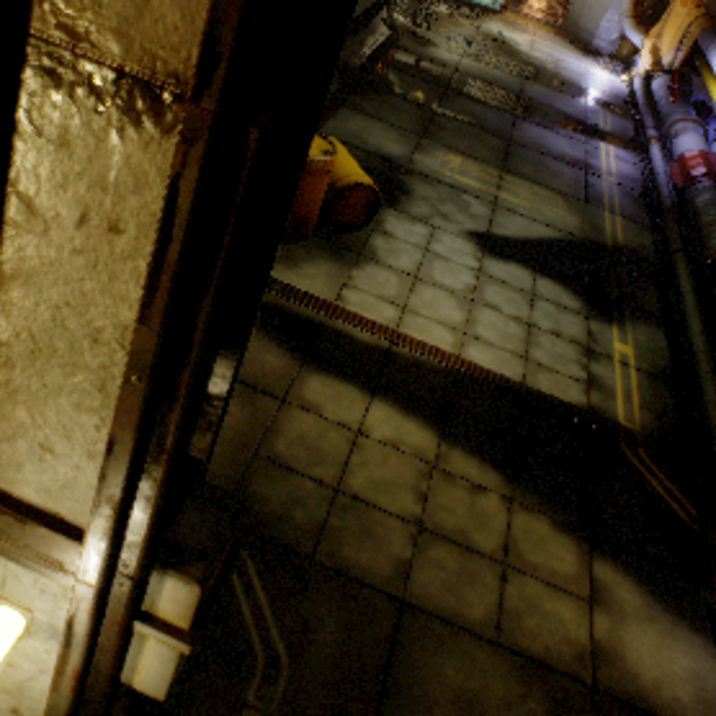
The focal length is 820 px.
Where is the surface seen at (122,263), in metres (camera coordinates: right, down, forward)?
(-0.55, -0.23, 1.89)

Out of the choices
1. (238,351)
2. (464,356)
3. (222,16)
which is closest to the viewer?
(222,16)

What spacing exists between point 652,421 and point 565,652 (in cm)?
354

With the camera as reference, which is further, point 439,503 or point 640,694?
point 439,503

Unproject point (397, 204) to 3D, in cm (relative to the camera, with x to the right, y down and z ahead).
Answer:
(57, -223, 1152)

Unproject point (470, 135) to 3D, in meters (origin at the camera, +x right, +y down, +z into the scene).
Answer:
(2.04, -4.10, 14.52)

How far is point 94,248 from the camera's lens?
6.19ft

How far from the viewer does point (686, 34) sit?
18828 millimetres

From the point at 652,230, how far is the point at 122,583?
501 inches

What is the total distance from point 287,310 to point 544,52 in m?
15.4

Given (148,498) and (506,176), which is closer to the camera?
(148,498)

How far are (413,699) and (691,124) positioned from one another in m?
14.5

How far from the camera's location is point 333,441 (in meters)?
7.60

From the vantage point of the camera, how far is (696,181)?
14323 mm

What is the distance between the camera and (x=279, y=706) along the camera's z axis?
18.7 feet

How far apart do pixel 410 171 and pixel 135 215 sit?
1111 centimetres

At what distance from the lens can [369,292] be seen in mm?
9595

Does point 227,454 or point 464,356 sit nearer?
point 227,454

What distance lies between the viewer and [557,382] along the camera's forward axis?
9414 mm

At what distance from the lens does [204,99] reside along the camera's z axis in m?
1.55

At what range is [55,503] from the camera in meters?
2.41

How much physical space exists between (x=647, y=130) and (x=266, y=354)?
12573 mm

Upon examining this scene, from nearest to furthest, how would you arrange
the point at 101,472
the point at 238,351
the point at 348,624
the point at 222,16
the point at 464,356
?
the point at 222,16
the point at 101,472
the point at 238,351
the point at 348,624
the point at 464,356
